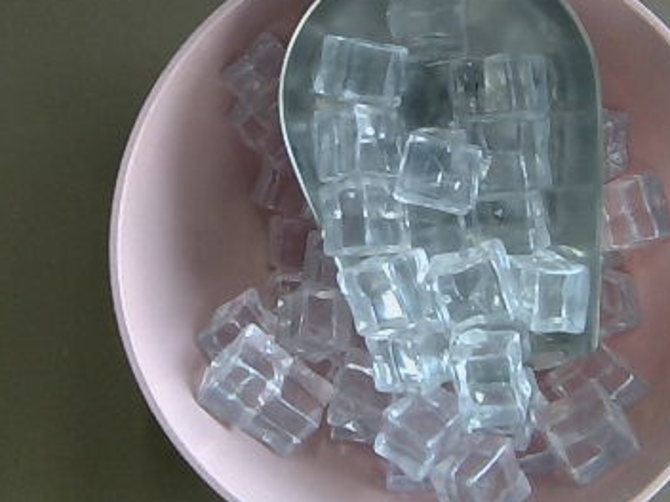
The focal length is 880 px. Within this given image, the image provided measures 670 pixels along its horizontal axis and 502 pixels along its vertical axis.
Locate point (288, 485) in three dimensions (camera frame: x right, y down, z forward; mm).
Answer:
(-15, 76, 295)

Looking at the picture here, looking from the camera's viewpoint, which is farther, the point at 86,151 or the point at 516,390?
the point at 86,151

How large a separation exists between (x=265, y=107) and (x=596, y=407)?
0.150 meters

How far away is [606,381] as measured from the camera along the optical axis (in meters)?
0.297

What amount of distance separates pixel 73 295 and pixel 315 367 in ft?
0.385

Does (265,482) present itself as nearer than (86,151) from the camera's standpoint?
Yes

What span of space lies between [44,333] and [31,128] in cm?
8.6

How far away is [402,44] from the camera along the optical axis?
0.910 ft

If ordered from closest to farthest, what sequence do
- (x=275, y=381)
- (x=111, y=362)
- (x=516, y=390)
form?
(x=516, y=390) < (x=275, y=381) < (x=111, y=362)

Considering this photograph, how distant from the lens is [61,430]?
368mm

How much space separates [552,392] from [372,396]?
61mm

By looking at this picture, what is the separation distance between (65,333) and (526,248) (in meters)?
0.196

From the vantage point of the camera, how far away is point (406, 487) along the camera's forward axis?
30.2 cm

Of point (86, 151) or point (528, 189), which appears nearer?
point (528, 189)

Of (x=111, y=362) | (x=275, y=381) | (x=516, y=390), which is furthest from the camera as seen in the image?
(x=111, y=362)

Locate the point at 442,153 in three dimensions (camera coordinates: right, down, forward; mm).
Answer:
(33, -31, 272)

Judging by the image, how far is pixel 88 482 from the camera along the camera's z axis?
1.205ft

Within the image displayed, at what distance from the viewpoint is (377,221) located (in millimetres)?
279

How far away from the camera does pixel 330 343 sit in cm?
30.9

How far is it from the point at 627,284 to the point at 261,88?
0.149 m

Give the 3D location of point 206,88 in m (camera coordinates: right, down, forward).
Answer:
(-0.043, -0.054, 0.291)

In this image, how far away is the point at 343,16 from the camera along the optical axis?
0.882ft

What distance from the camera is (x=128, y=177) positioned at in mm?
272
